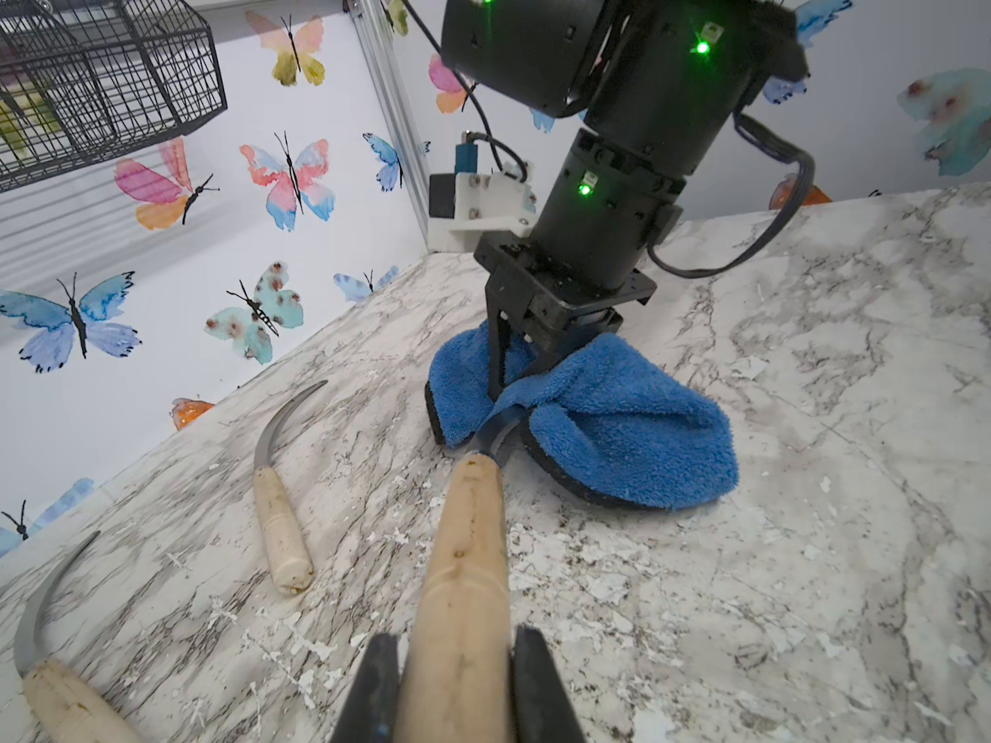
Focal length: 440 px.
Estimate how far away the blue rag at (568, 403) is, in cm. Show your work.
Actual span ≈ 18.9 cm
Edges: (436, 354), (737, 466)
Span in pixels = √((737 - 436)² + (466 - 354)²) = 321 px
Depth = focal length × actual span / span in pixels = 440 × 18.9 / 321 = 25.9 cm
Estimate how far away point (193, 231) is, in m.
0.578
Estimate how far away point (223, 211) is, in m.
0.602
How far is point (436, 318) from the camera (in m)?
0.543
